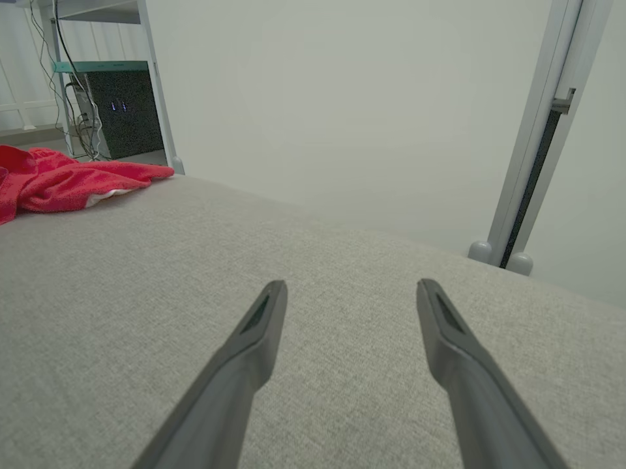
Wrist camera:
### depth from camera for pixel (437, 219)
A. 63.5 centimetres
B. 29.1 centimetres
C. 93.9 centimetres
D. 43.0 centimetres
A

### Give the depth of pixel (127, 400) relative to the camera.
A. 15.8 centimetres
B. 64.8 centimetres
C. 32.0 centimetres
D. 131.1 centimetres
A

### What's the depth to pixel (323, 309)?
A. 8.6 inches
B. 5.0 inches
A

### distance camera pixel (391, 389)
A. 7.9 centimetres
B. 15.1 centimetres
B

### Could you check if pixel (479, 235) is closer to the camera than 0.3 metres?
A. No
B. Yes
A

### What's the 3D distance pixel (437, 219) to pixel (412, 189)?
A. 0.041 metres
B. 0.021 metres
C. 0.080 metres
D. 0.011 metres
C

